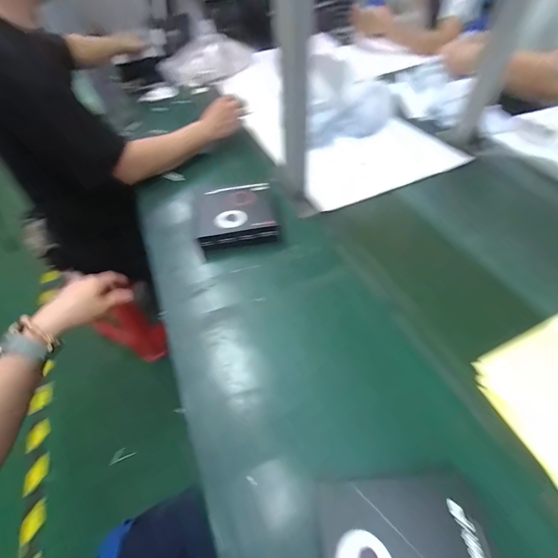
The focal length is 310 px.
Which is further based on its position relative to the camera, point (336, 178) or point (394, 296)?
point (336, 178)

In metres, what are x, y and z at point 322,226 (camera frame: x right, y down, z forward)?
(0.085, -0.104, 0.608)

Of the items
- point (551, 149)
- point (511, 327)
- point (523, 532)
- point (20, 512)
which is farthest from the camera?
point (20, 512)

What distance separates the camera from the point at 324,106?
74.0cm

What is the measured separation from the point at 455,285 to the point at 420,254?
7.7 centimetres

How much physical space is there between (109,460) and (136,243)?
0.762 metres

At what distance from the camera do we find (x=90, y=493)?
1.015 meters

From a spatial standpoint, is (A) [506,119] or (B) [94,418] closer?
(A) [506,119]

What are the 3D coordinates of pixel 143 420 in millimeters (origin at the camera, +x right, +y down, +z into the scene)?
(-462, 482, 1051)

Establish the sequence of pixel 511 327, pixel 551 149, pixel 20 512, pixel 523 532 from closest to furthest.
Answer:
pixel 523 532 → pixel 511 327 → pixel 551 149 → pixel 20 512

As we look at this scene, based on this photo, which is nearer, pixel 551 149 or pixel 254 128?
pixel 551 149

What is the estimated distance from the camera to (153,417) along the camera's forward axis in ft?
3.455

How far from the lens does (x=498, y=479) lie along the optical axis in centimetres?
43.4

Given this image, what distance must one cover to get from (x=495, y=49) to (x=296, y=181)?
0.481 meters

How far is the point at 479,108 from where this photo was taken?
27.01 inches

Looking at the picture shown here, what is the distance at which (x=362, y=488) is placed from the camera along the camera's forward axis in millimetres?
313

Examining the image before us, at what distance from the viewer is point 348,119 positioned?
0.806 metres

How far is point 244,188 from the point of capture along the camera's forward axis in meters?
0.640

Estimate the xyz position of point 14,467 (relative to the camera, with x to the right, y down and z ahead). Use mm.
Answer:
(-885, 630, 1031)

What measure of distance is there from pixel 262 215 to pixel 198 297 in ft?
0.642

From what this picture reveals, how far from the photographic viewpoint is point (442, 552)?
277 mm

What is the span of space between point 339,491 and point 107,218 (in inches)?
42.53

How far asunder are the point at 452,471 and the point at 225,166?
31.19 inches
